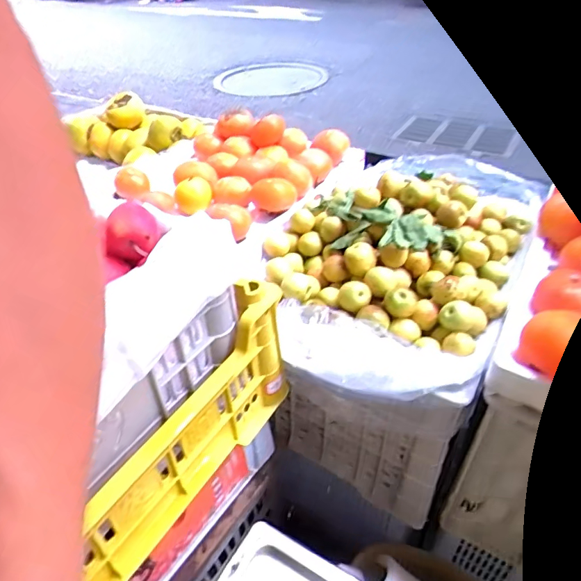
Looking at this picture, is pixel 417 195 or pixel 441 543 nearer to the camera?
pixel 417 195

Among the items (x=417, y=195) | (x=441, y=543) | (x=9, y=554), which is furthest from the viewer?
(x=441, y=543)

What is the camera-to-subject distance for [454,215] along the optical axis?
55.4 cm

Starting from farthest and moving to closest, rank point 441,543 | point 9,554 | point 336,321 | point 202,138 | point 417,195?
point 202,138
point 441,543
point 417,195
point 336,321
point 9,554

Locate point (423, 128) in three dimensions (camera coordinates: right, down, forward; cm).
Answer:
(76.9, -93.8, 260.5)

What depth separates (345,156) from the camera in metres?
0.732

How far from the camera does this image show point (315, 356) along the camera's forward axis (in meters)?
0.433

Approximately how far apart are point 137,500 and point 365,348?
0.226m

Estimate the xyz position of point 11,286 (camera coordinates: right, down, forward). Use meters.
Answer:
(-0.092, -0.001, 0.148)

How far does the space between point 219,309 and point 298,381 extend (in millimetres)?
159

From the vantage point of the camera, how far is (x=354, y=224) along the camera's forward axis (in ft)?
1.772

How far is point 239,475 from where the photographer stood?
487mm

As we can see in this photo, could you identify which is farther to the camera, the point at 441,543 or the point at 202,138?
the point at 202,138

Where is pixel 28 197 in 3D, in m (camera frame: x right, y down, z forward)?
(-0.088, -0.031, 0.151)

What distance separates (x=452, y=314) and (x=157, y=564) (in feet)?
1.189

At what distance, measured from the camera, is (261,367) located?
0.431 meters

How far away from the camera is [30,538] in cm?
15.0

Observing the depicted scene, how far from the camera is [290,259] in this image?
1.849 ft

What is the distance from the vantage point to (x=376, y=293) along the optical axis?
1.572 feet

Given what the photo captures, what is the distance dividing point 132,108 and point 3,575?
0.933 metres

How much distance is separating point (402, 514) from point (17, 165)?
550mm
